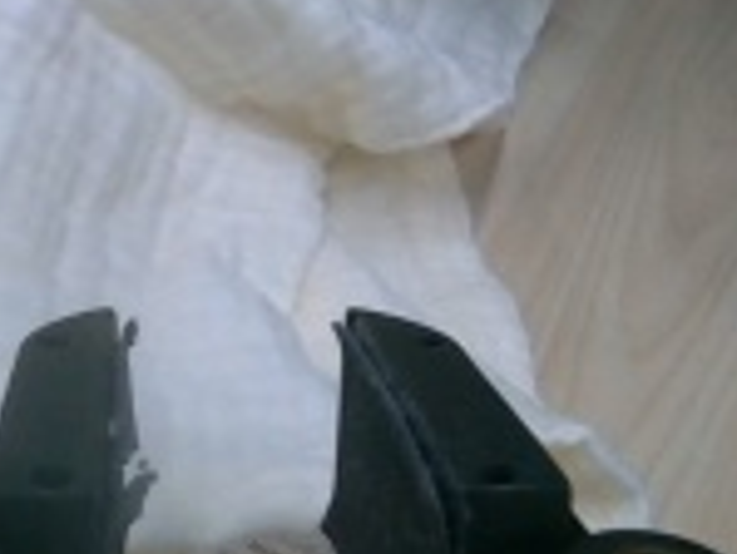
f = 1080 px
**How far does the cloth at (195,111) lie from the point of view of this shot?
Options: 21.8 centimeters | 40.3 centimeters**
21.8 centimeters

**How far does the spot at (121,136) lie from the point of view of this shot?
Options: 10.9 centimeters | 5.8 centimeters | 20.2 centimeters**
20.2 centimeters

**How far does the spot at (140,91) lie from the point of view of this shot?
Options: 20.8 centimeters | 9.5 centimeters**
20.8 centimeters

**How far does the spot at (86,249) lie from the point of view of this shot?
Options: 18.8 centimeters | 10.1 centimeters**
18.8 centimeters

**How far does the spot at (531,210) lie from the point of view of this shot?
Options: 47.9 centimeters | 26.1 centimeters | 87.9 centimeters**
26.1 centimeters

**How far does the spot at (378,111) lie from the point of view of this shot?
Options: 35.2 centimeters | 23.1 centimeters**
23.1 centimeters

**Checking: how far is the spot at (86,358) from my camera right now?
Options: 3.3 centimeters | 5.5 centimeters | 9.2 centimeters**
9.2 centimeters

